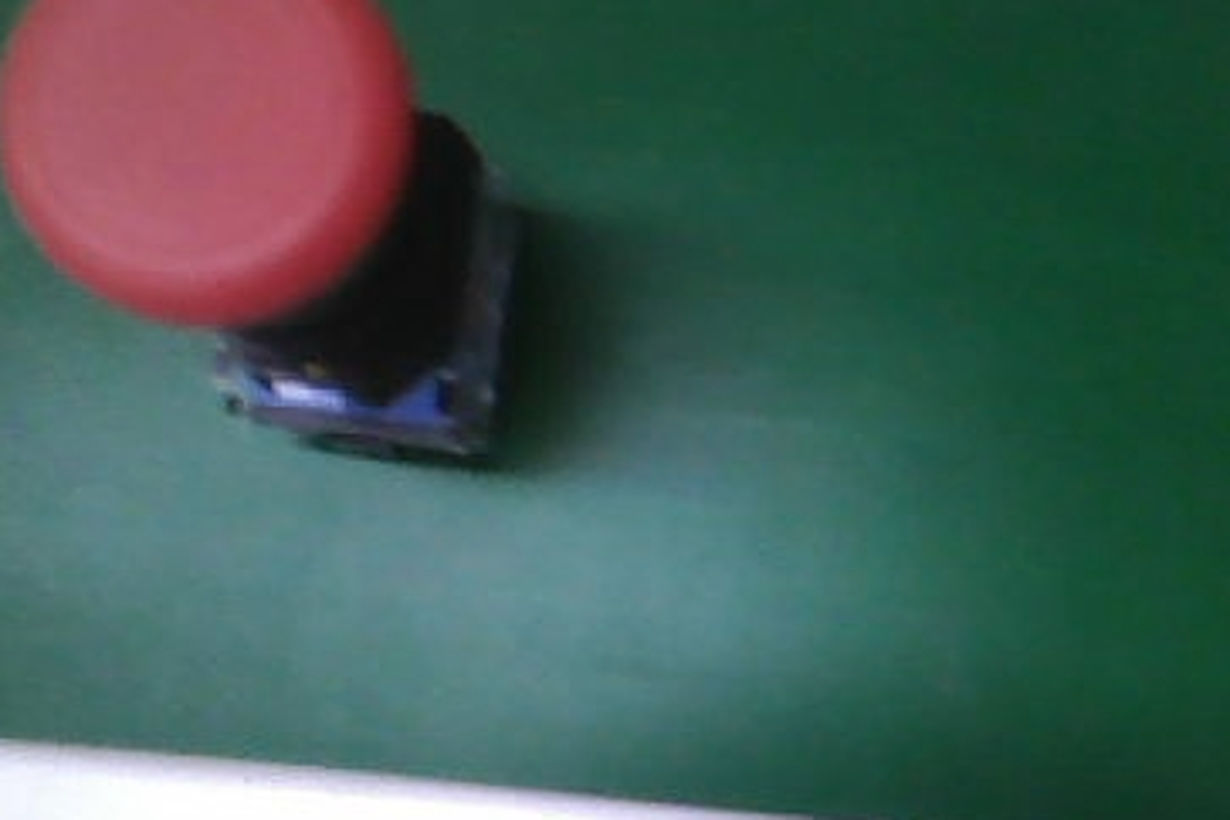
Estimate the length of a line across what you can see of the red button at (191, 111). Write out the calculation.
Real span ≈ 3.7 cm
Edge pixels: (17, 24), (390, 211)
Span in the image = √((390 − 17)² + (211 − 24)²) = 417 px
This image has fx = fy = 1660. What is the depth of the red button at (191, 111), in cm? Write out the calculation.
Depth = focal length × real span ÷ span in the image = 1660 × 3.7 ÷ 417 = 14.7 cm
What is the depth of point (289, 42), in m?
0.15
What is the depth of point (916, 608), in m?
0.22
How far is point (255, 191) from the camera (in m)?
0.15
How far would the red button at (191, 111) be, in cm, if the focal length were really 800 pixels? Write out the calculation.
Depth = focal length × real span ÷ span in the image = 800 × 3.7 ÷ 417 = 7.1 cm
